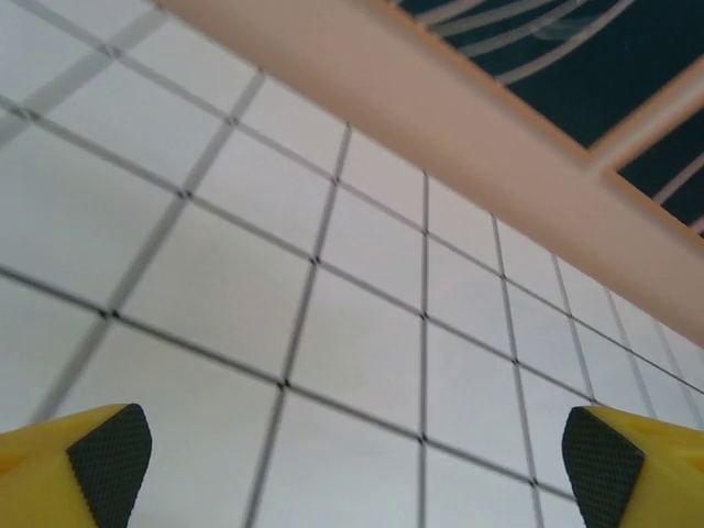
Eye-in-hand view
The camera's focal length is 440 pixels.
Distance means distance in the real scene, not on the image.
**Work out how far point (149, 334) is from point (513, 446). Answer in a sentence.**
In the real scene, point (149, 334) and point (513, 446) are separated by 262 mm, point to point.

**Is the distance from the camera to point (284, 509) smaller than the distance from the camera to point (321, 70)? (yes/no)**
yes

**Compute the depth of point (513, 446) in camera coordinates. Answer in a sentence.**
Point (513, 446) appears at a camera distance of 319 mm.

